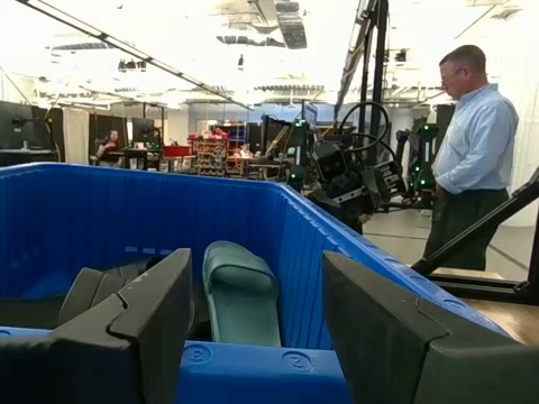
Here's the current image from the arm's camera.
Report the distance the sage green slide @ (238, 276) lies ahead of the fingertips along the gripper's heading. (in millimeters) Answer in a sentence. It's 331 millimeters.
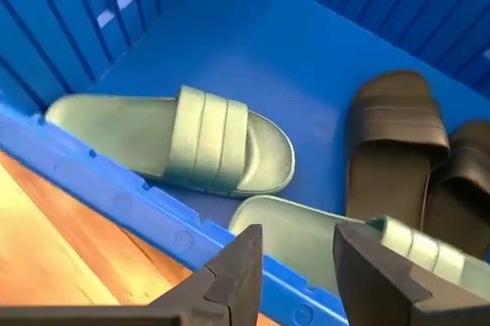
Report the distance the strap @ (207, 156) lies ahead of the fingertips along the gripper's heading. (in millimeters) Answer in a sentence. It's 210 millimeters.
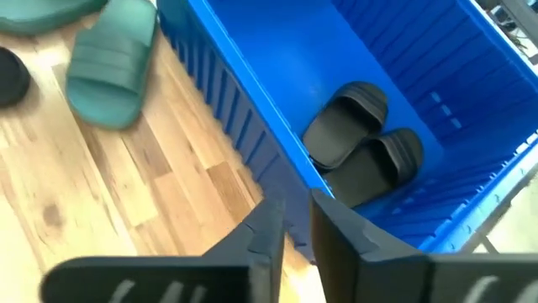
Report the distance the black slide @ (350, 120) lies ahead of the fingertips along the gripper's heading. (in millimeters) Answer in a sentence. It's 400 millimeters.
